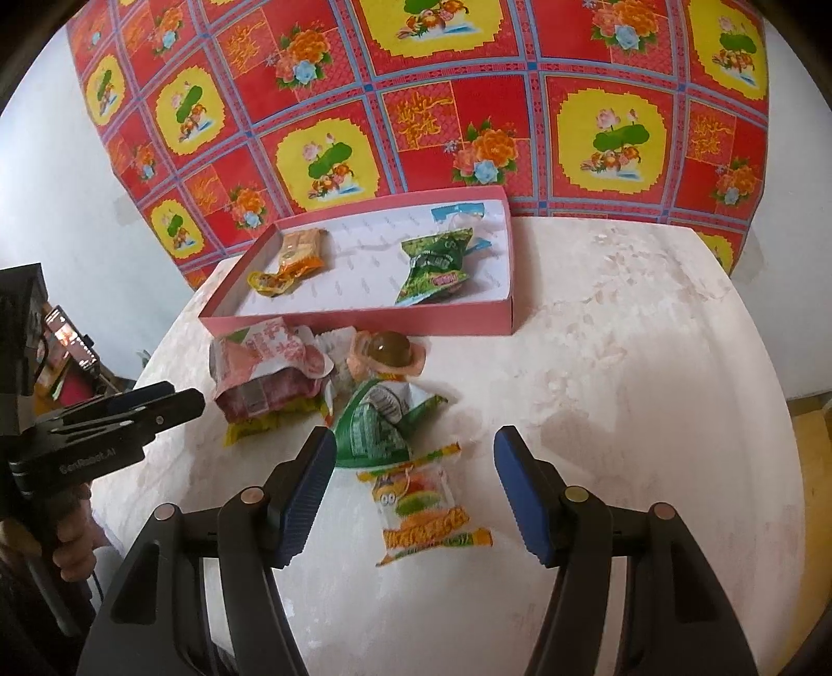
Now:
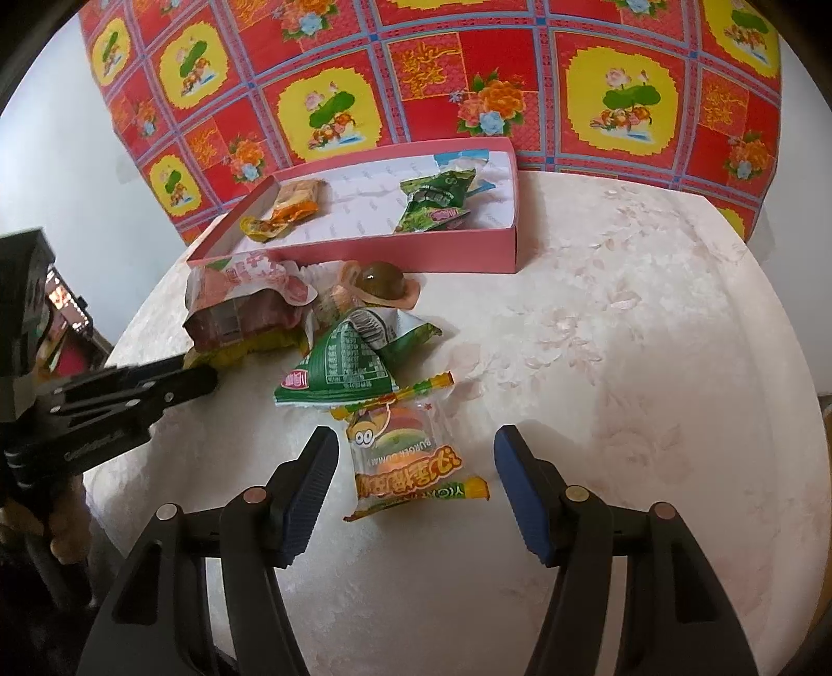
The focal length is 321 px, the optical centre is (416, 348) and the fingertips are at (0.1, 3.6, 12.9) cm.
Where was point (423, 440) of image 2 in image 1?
[438, 501]
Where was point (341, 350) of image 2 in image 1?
[364, 427]
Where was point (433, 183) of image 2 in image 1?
[433, 247]
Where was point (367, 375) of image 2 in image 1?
[388, 447]
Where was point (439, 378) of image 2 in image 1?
[449, 448]
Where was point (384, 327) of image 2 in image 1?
[398, 402]
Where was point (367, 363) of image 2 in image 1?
[387, 436]
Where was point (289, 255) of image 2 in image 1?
[303, 320]
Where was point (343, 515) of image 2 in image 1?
[375, 561]
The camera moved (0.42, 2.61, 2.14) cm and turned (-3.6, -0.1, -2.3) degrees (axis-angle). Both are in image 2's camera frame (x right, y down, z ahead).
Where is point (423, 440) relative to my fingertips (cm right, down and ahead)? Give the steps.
Same point in image 1: (438, 501)
Lens distortion: too large to triangulate
Estimated depth ≈ 11.0 cm
Right of the camera = (x - centre x) · depth / focal length = (423 - 416) · 11.0 / 321 = 0.2 cm
Down from the camera = (y - centre y) · depth / focal length = (440 - 348) · 11.0 / 321 = 3.2 cm
Offset = (right, down, depth) - fingertips = (0.2, 3.2, 11.0) - (0.1, 3.6, 12.9) = (0.1, -0.4, -1.9) cm
Is that point where the fingertips would close? yes
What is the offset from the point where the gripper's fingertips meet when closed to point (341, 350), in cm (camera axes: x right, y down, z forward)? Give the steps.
Same point in image 1: (364, 427)
Lens distortion: small
With the camera's turn undone = (364, 427) rotated by (3.6, 0.1, 2.3) degrees = (363, 404)
Parallax in y = 404 - 350 = 54 px
Pixels from centre = 404 - 348 = 56 px
Depth = (focal length · move down - pixels from centre · move ahead) / parallax = (321 · 2.61 - 56 · 2.14) / 54 = (837.81 - 119.84) / 54 = 717.97 / 54 = 13.3 cm
Right of the camera = (x - centre x) · depth / focal length = (341 - 416) · 13.3 / 321 = -3.1 cm
Down from the camera = (y - centre y) · depth / focal length = (350 - 348) · 13.3 / 321 = 0.1 cm
Offset = (right, down, depth) - fingertips = (-3.1, 0.1, 13.3) - (0.1, 3.6, 12.9) = (-3.2, -3.5, 0.4) cm
Is that point where the fingertips would close? no
